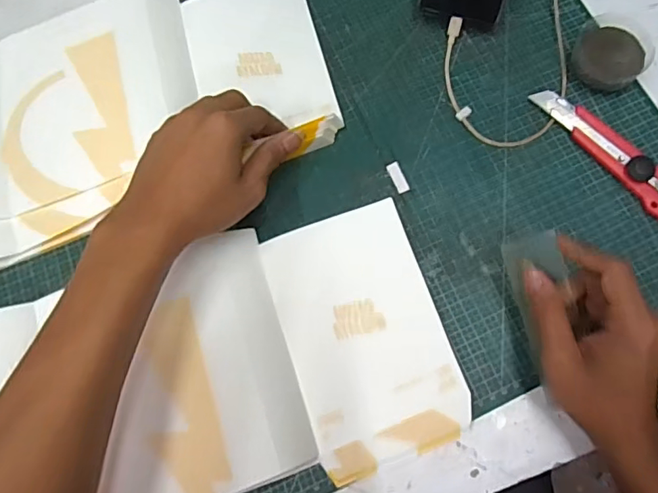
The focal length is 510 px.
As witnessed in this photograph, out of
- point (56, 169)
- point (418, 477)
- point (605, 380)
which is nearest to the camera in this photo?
point (605, 380)

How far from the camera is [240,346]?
1.262 feet

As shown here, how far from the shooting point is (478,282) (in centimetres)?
39.6

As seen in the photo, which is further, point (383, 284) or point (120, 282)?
point (383, 284)

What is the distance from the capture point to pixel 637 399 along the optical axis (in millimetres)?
305

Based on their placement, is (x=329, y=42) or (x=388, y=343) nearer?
(x=388, y=343)

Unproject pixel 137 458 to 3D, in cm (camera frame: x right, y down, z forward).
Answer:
(-12.6, 14.0, 38.2)

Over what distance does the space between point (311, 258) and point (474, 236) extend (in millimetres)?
133

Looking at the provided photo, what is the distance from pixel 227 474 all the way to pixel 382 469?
0.11 metres

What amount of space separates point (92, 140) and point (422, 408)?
336 millimetres

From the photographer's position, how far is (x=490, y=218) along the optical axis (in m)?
0.41

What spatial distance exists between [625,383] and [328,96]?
0.32 meters

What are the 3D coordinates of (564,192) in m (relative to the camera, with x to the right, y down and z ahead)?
(0.199, -0.045, 0.405)

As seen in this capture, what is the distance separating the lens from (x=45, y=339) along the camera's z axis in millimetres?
320

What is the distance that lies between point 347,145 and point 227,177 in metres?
0.12

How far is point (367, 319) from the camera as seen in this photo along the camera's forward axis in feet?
1.29

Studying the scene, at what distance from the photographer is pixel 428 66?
44.5 cm

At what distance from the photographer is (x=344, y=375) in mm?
386

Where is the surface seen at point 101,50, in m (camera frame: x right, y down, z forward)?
(-0.195, -0.172, 0.451)

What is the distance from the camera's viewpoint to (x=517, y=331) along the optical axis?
0.39 m

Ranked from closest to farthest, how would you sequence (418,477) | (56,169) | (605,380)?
(605,380) → (418,477) → (56,169)

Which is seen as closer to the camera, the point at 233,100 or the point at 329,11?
the point at 233,100

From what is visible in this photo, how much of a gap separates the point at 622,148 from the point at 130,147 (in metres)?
0.41
